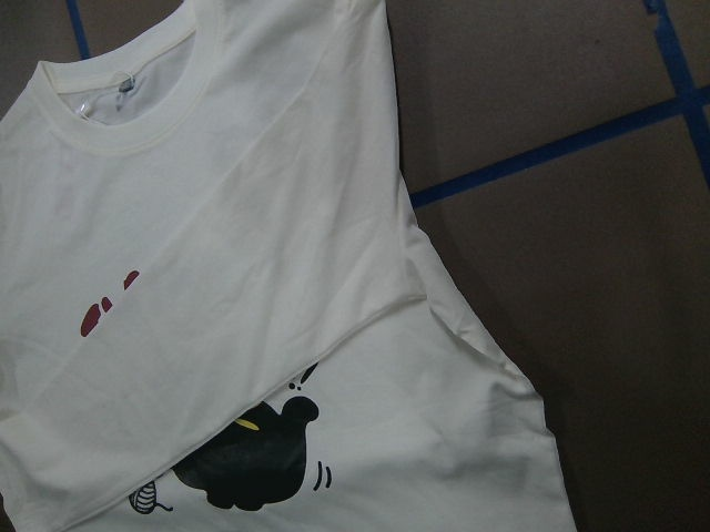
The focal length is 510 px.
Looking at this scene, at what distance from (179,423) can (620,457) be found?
1.032ft

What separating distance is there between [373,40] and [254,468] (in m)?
0.318

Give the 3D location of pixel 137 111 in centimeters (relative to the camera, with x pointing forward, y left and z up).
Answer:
(41.5, 17.8, 12.4)

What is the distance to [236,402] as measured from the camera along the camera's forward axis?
0.388 m

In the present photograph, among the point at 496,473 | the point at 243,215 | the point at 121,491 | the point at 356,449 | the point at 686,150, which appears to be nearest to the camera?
the point at 686,150

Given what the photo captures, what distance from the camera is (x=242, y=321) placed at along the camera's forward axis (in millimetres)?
384

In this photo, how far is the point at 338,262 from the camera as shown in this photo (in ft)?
1.168

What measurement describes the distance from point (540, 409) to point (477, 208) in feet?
0.426

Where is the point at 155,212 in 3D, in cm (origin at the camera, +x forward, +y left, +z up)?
(41.2, 16.1, 4.2)

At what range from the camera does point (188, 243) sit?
15.78 inches

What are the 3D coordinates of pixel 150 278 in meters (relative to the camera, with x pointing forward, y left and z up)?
(0.414, 0.166, -0.012)

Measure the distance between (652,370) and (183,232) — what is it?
0.336 metres

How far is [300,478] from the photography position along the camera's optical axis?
0.370 meters

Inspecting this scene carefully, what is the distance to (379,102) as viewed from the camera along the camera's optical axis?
1.127ft

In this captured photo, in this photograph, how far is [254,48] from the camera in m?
0.377

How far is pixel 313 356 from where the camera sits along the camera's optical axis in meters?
0.365

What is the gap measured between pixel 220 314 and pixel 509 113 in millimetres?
249

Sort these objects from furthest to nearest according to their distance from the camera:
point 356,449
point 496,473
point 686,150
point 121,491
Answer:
point 121,491 → point 356,449 → point 496,473 → point 686,150

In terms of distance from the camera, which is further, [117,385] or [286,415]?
[117,385]

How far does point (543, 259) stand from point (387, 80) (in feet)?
0.507

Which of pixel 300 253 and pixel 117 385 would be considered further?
pixel 117 385

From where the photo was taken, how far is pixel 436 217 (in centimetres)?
33.5

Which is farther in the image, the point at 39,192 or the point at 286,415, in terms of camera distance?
the point at 39,192
